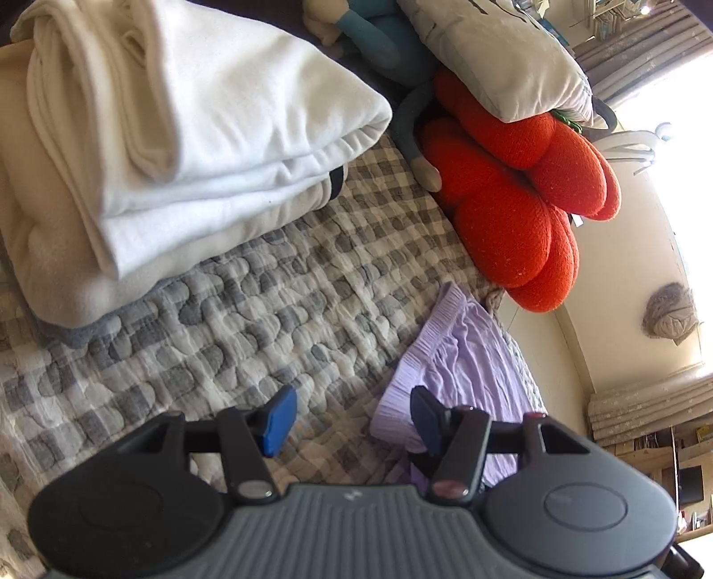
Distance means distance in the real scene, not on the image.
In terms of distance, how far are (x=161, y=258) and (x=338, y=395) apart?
159mm

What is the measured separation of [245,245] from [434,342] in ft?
0.619

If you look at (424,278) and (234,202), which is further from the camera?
(424,278)

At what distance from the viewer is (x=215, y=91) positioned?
0.093 meters

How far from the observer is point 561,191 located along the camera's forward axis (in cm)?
34.7

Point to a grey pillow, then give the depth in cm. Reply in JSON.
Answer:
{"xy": [504, 58], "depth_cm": 26.1}

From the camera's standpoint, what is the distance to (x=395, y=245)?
34.3 centimetres

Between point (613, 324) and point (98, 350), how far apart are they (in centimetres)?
253.2

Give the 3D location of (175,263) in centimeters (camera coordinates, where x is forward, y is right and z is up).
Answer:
(12.4, -7.3, 2.1)

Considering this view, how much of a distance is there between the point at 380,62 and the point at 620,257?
2.117 metres

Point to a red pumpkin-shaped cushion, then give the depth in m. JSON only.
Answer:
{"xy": [526, 201], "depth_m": 0.380}

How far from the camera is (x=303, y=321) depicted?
0.239 metres

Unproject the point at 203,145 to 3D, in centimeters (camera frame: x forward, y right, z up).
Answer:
(8.1, -4.3, 4.9)

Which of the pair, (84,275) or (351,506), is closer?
(351,506)

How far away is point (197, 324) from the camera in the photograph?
189 millimetres

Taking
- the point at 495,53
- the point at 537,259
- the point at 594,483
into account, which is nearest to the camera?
the point at 594,483

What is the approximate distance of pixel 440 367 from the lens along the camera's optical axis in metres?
0.293

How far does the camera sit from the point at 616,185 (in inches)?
14.51

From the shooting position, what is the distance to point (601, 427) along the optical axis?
1.782m
